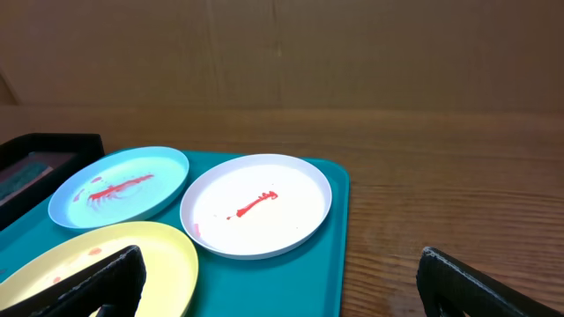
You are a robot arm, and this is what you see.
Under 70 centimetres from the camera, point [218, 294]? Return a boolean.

true

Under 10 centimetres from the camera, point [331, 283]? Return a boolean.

false

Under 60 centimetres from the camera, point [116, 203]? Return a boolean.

true

